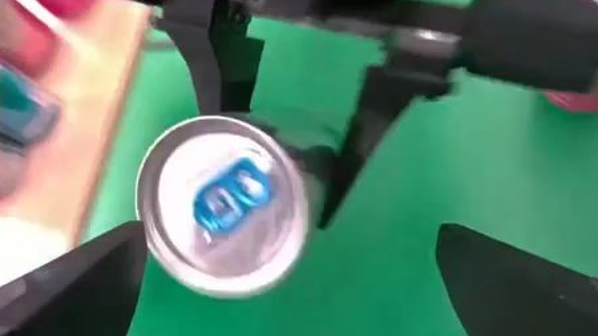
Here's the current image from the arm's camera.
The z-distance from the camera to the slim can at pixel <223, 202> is 13 centimeters.
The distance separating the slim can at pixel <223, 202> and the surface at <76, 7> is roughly 35 centimeters.
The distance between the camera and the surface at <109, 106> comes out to 34 centimeters.
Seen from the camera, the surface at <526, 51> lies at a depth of 13 centimeters.
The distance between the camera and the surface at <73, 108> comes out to 35 centimeters.
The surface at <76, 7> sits 38 centimeters from the camera.
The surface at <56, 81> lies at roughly 36 centimeters from the camera.
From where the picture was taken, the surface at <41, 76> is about 37 centimeters away.
